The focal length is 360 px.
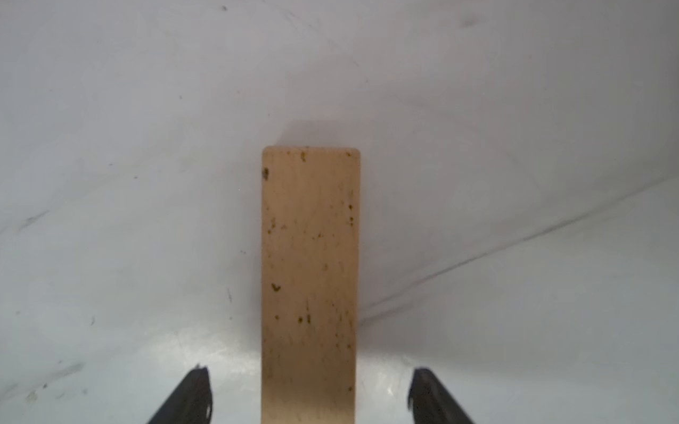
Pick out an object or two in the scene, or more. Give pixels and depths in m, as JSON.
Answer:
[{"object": "pale block", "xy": [308, 270], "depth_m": 0.100}]

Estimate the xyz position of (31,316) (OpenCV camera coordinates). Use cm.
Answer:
(-10.7, 3.4, 11.5)

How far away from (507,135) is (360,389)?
0.092m

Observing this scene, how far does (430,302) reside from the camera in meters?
0.123

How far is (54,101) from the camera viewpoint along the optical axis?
0.106 meters

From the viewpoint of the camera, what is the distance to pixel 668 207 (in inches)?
4.78

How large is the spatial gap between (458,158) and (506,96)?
2.3 cm

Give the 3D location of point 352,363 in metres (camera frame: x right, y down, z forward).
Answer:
(0.003, 0.039, 0.104)

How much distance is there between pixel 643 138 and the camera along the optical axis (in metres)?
0.118

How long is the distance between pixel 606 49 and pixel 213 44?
12.0cm

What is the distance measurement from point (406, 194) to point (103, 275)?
0.104m

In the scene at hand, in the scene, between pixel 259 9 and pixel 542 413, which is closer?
pixel 259 9

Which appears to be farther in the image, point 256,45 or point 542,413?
point 542,413

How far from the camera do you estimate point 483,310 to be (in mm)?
124

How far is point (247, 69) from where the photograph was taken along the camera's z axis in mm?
109

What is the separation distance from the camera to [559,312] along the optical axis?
12.5 cm

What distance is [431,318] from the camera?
124 millimetres
